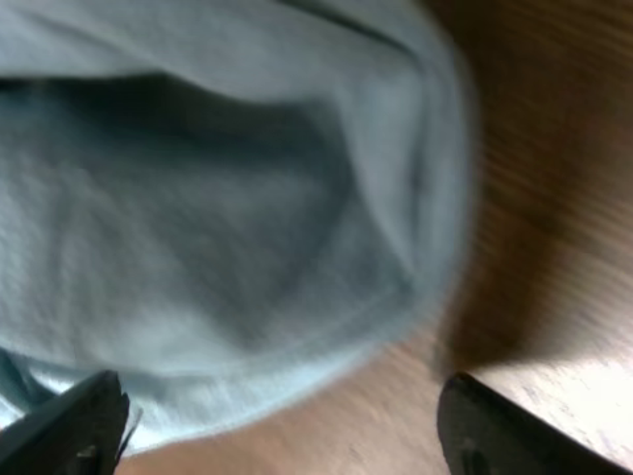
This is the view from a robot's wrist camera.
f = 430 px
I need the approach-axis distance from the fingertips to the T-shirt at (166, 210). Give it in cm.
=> 1.7 cm.
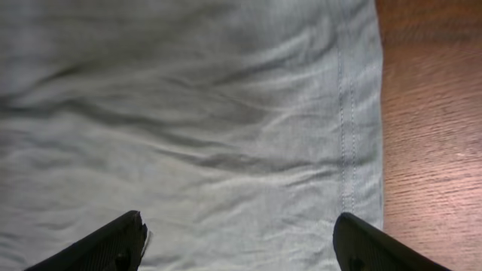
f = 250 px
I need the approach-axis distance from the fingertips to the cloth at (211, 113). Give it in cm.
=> 7.7 cm.
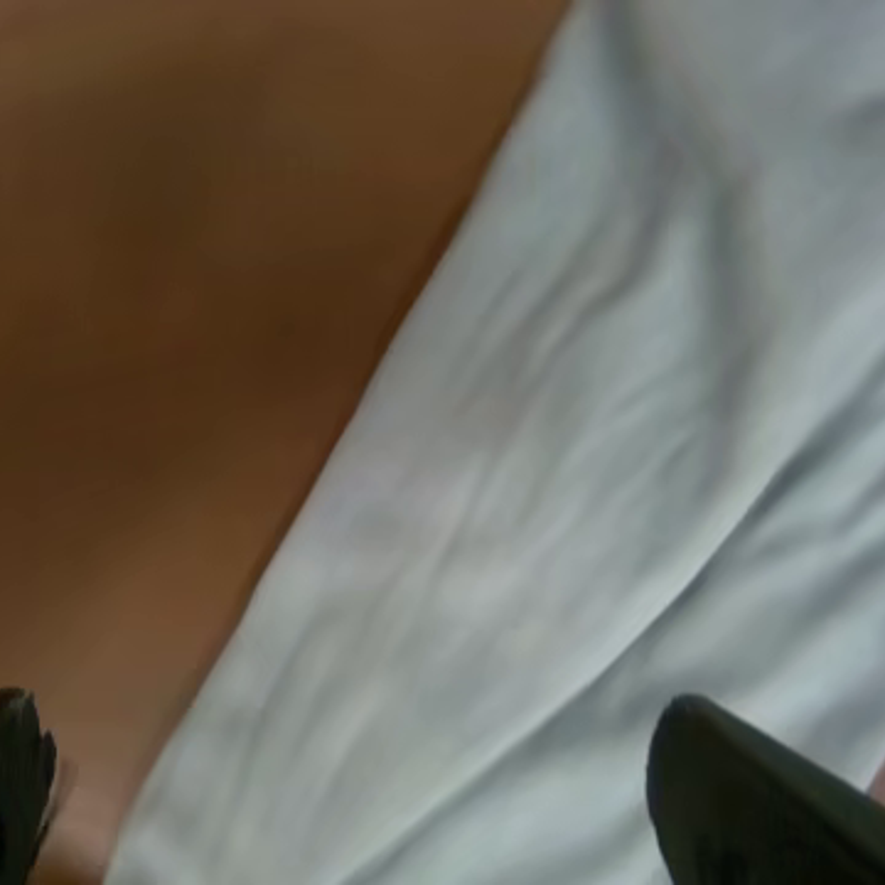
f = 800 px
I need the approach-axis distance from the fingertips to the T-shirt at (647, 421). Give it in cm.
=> 12.7 cm.
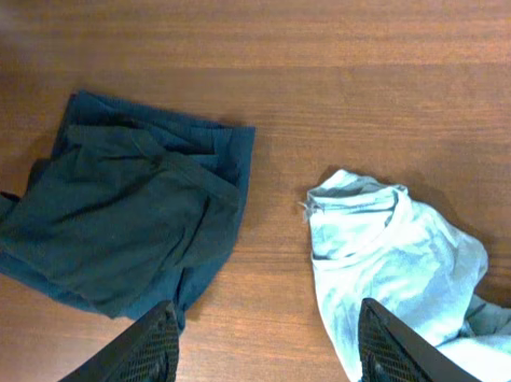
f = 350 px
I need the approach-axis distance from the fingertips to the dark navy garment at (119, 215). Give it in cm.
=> 25.8 cm.
